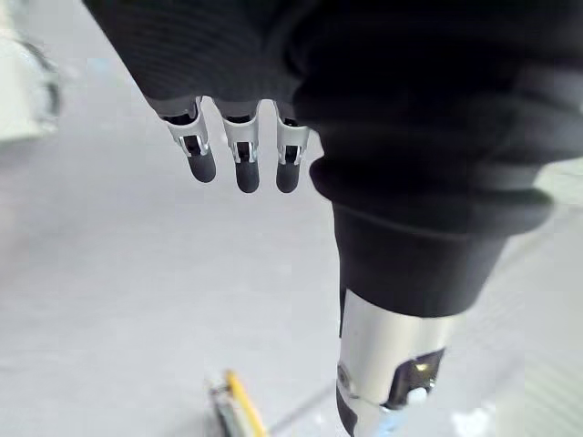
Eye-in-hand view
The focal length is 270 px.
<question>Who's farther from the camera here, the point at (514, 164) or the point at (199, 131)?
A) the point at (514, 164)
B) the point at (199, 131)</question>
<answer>B</answer>
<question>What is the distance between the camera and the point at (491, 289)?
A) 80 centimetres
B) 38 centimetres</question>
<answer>A</answer>
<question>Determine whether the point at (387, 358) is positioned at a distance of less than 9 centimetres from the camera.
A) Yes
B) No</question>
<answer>A</answer>
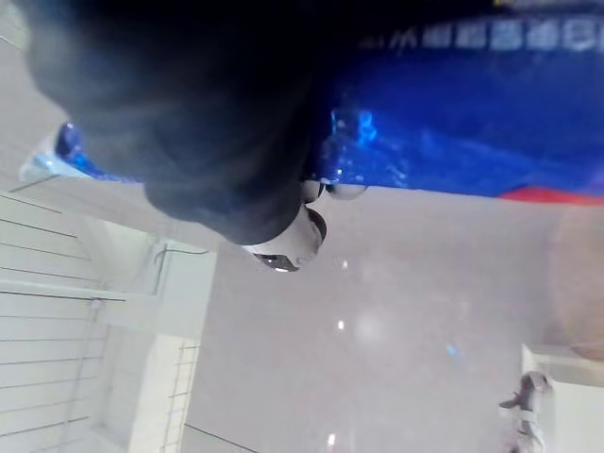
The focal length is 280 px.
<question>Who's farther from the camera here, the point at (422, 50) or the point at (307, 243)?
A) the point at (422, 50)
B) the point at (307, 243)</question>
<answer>B</answer>
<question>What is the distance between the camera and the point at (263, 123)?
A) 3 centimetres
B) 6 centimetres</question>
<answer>B</answer>
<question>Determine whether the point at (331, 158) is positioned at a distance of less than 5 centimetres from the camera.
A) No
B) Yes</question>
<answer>A</answer>
